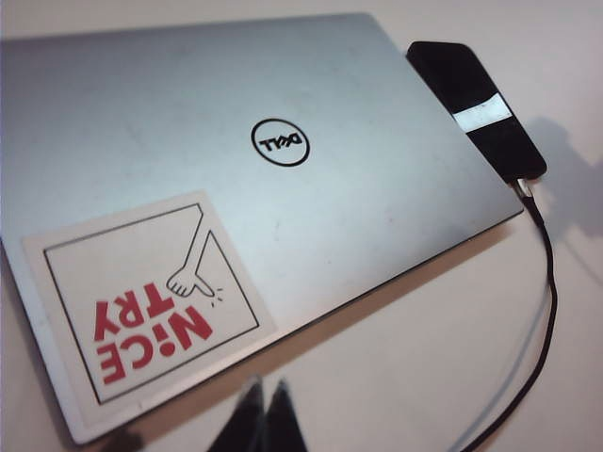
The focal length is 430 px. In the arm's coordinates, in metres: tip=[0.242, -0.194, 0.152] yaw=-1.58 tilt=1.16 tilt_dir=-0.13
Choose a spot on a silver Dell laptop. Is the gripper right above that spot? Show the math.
Silver Dell laptop: pixel (217, 183)
Going straight down, the gripper lands: below the image
Error right in the image ≈ -0.022 m
Error up in the image ≈ 0.143 m
Image right, in the arm's axes = (cos(yaw), sin(yaw)) = (cos(-1.58), sin(-1.58)) = (-0.009, -1.000)
Image up, in the arm's axes = (-sin(yaw), cos(yaw)) = (1.000, -0.009)
Move = error right × image right + error up × image up = -0.022 × (-0.009, -1.000) + 0.143 × (1.000, -0.009) = (0.143, 0.021) m
Goal = tip + move = (0.242, -0.194) + (0.143, 0.021) = (0.385, -0.173) m
Length of the move = √(0.143² + 0.021²) = 0.145 m
Lined up (within 0.02 m)? 0.145 ≥ 0.02, so no
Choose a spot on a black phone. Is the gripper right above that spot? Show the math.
Black phone: pixel (448, 66)
Going straight down, the gripper lands: below the image
Error right in the image ≈ 0.171 m
Error up in the image ≈ 0.347 m
Image right, in the arm's axes = (cos(yaw), sin(yaw)) = (cos(-1.58), sin(-1.58)) = (-0.009, -1.000)
Image up, in the arm's axes = (-sin(yaw), cos(yaw)) = (1.000, -0.009)
Move = error right × image right + error up × image up = 0.171 × (-0.009, -1.000) + 0.347 × (1.000, -0.009) = (0.345, -0.174) m
Goal = tip + move = (0.242, -0.194) + (0.345, -0.174) = (0.587, -0.368) m
Length of the move = √(0.345² + (-0.174)²) = 0.386 m
Lined up (within 0.02 m)? 0.386 ≥ 0.02, so no
